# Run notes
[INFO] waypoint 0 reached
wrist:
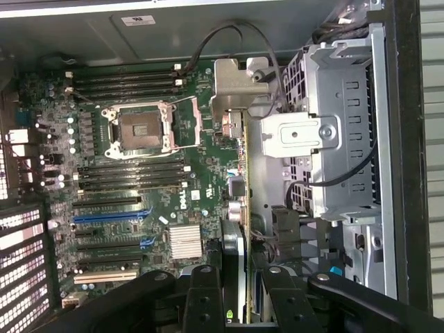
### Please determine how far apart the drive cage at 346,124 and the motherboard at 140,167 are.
Around 266 mm

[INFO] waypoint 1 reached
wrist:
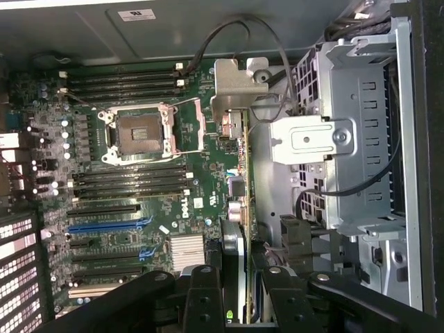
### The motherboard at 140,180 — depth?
Around 352 mm

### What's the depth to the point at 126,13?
Around 239 mm

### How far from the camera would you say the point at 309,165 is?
Around 325 mm

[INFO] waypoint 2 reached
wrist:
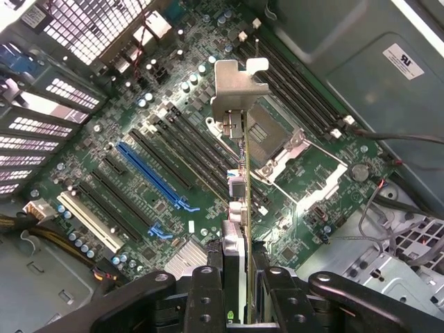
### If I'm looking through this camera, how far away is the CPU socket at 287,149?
Around 301 mm

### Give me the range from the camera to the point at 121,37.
Around 265 mm

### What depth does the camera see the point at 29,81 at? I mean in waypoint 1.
Around 347 mm

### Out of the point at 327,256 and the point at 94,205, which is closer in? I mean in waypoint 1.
The point at 327,256

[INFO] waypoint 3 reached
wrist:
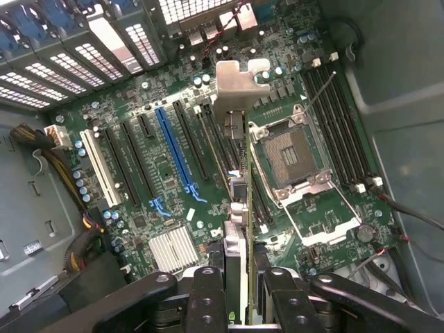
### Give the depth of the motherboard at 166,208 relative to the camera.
Around 303 mm

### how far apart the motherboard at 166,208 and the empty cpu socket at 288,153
Around 148 mm

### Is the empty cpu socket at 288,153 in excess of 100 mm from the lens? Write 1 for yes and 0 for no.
1

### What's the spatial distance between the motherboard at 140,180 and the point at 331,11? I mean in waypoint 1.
Around 284 mm

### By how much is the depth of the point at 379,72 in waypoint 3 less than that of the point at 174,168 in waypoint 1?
93 mm

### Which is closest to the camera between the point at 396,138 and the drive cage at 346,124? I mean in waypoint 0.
The point at 396,138

